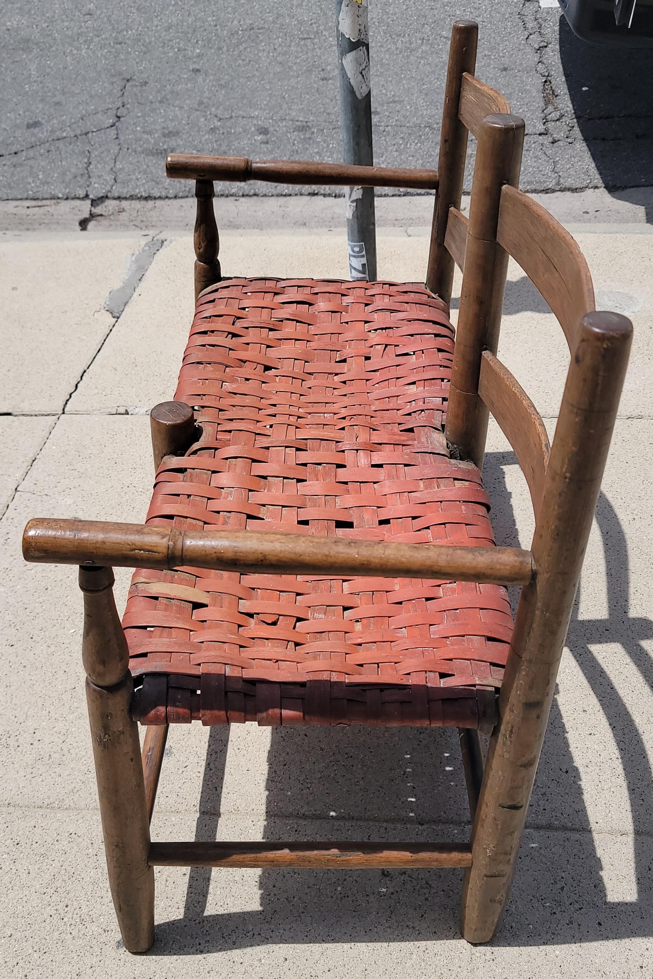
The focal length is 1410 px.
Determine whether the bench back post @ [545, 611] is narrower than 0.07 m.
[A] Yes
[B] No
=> A
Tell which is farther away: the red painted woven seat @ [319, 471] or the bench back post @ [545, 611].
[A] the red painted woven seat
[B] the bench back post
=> A
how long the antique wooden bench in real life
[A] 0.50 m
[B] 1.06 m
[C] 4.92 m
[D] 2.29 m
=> B
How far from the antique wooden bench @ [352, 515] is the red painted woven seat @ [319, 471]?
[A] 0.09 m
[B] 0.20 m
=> A
